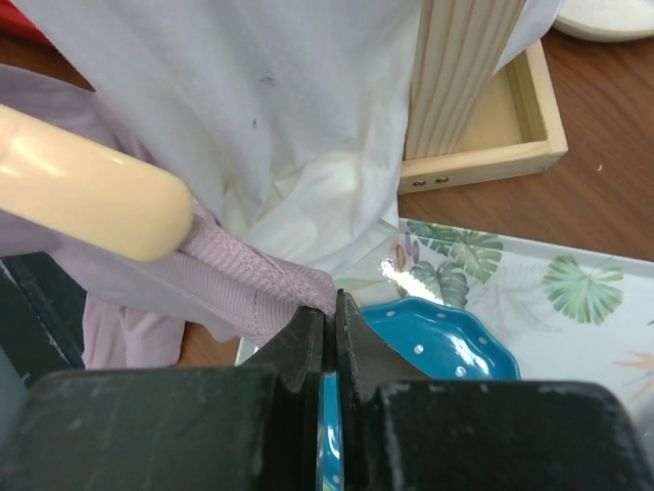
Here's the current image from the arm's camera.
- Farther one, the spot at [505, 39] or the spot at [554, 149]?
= spot at [554, 149]
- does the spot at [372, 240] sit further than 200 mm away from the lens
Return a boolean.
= True
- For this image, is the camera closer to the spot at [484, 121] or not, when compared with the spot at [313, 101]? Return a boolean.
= False
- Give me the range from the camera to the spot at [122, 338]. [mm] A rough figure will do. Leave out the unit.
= 403
